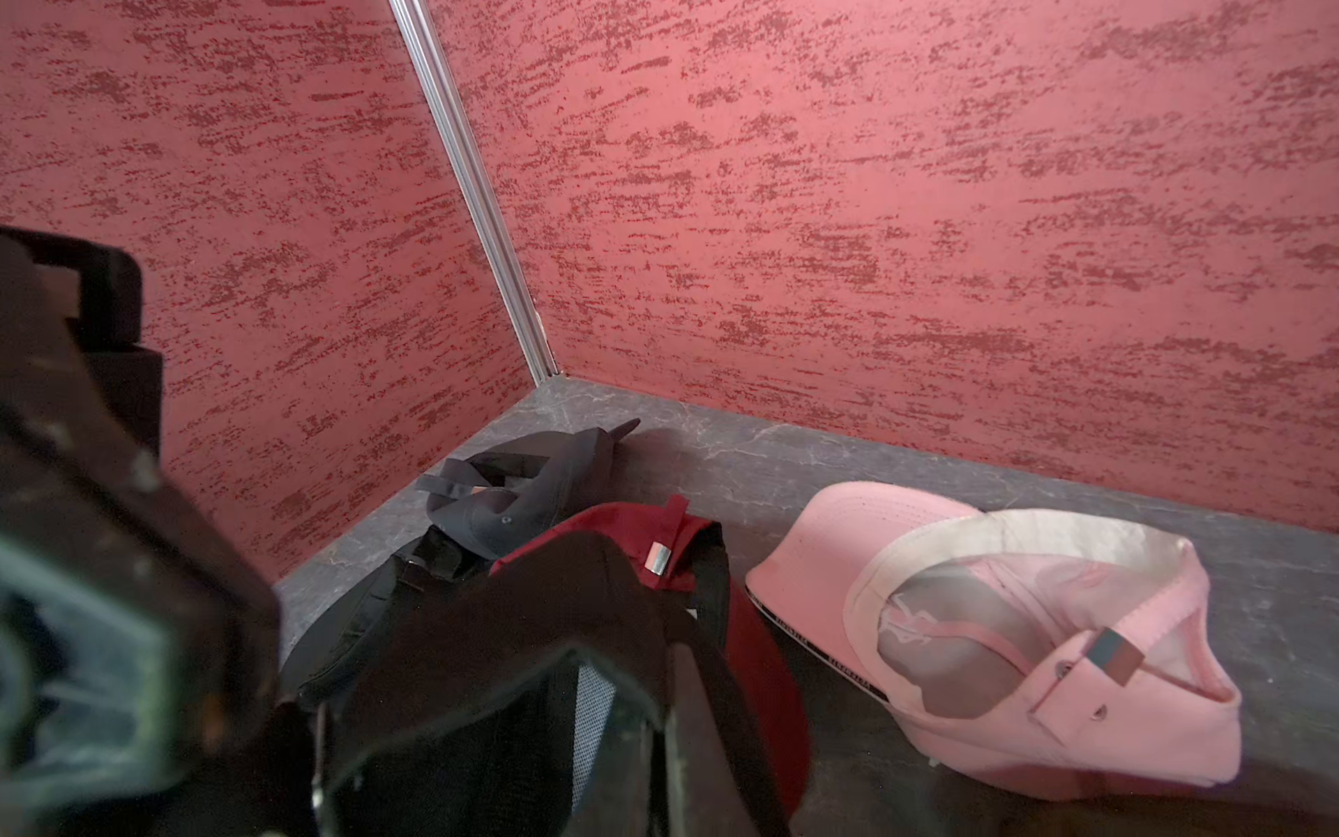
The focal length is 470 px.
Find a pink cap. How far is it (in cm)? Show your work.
Location: (1014, 638)
Edges: (977, 779), (1018, 509)
Size in pixels = √((1018 - 977)² + (779 - 509)²) = 273 px
Physical size ≈ 17.3 cm
Depth = focal length × physical size / size in pixels = 470 × 17.3 / 273 = 29.8 cm
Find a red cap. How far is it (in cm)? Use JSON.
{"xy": [761, 653], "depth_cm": 33.6}
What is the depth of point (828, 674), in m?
0.348
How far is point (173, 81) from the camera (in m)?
0.478
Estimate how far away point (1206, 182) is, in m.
0.293
